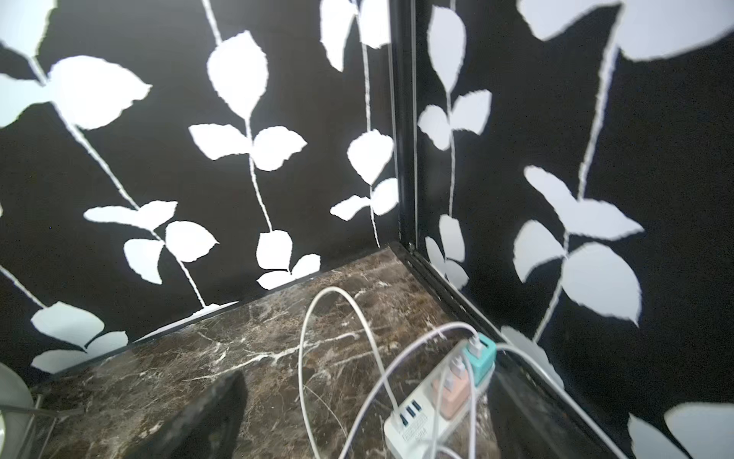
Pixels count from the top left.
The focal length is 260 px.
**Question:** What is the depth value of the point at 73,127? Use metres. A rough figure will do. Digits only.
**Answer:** 0.33

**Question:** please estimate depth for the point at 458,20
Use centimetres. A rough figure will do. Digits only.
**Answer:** 32

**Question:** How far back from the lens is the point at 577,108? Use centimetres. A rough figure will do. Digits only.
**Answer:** 24

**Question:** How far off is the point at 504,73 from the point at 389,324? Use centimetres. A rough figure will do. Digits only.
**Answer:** 36

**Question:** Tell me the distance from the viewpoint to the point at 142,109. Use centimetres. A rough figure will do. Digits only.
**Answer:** 35

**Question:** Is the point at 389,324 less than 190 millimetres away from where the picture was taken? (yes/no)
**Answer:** No

